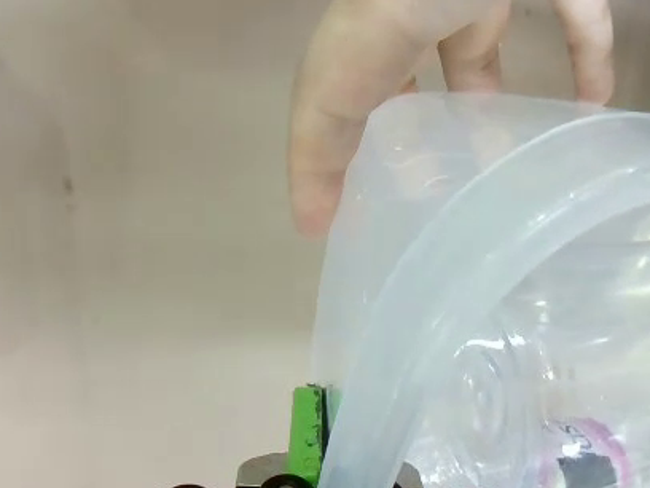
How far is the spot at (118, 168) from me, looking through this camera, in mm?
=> The camera is 315 mm from the spot at (118, 168).
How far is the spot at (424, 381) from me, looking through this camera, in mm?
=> The camera is 89 mm from the spot at (424, 381).
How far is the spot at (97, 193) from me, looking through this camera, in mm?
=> The camera is 317 mm from the spot at (97, 193).
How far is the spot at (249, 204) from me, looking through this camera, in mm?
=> The camera is 344 mm from the spot at (249, 204).
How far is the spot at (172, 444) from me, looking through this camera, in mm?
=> The camera is 396 mm from the spot at (172, 444).
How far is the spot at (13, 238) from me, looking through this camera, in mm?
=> The camera is 311 mm from the spot at (13, 238).
